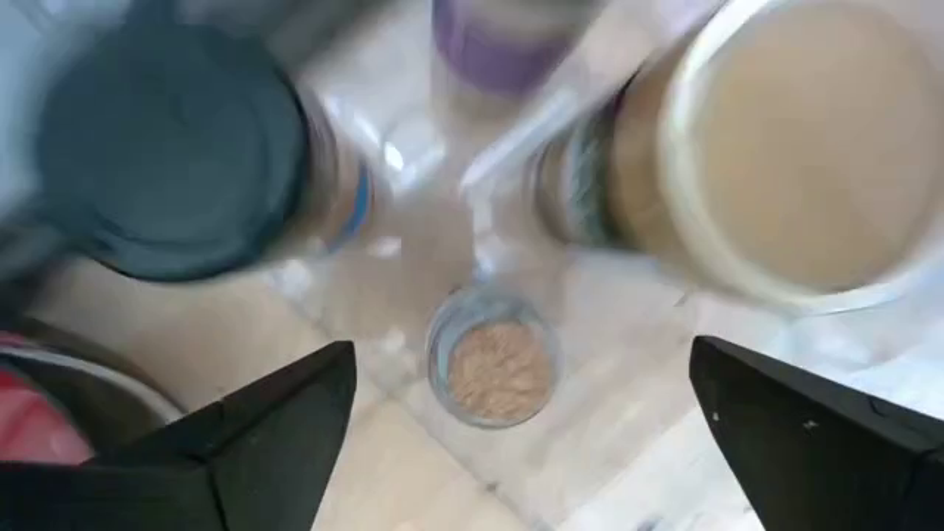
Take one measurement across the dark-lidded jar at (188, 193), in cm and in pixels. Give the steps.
True size ≈ 4.1 cm
Edge pixels: (158, 281), (242, 37)
Size in the image = √((242 - 158)² + (281 - 37)²) = 258 px
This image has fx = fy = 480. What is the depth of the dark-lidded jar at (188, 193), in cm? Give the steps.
Distance = focal length × true size / size in the image = 480 × 4.1 / 258 = 7.6 cm
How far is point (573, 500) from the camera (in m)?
0.201
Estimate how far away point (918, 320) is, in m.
0.210
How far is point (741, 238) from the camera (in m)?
0.074
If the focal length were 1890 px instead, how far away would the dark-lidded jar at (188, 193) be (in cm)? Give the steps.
Distance = focal length × true size / size in the image = 1890 × 4.1 / 258 = 30.0 cm
